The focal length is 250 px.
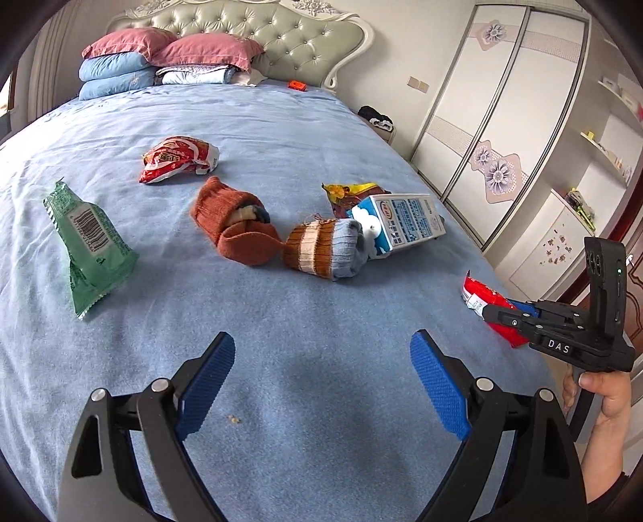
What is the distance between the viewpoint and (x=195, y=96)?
639 millimetres

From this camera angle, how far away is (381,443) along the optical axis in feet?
0.374

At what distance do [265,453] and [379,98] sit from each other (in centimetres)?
220.0

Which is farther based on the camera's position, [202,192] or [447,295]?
[447,295]

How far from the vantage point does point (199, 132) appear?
36.9 centimetres

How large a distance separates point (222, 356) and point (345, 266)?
0.113m

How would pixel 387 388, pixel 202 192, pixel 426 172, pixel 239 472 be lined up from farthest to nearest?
pixel 426 172
pixel 202 192
pixel 387 388
pixel 239 472

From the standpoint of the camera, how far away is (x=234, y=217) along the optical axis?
0.557 ft

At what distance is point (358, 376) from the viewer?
0.144 metres

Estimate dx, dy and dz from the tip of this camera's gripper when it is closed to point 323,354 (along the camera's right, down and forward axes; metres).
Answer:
(0.001, 0.019, 0.019)

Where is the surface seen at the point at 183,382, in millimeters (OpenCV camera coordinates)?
(-48, 39, 69)

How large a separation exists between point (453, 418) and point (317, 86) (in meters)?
1.931

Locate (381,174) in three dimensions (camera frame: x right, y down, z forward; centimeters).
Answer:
(11.0, -17.8, 43.4)

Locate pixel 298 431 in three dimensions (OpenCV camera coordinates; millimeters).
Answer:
(-13, 86, 111)

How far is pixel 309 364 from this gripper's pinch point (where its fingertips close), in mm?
27

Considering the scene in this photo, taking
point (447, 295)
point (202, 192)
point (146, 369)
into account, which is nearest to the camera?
point (146, 369)

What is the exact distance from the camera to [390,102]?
167.5 cm

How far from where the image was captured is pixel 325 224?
19.8cm

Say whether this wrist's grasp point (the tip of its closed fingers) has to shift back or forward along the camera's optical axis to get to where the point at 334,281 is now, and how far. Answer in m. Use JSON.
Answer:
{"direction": "forward", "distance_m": 0.067}

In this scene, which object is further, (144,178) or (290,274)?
(144,178)

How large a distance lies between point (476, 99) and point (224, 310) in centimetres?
205.9

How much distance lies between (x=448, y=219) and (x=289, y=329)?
0.366m

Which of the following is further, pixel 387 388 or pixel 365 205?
pixel 365 205

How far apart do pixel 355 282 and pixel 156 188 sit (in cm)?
24.3

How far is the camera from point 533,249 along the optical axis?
3.612 ft

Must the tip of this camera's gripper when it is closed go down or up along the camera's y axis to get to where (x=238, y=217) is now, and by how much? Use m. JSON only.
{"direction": "up", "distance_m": 0.072}

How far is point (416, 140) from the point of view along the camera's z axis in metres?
1.928
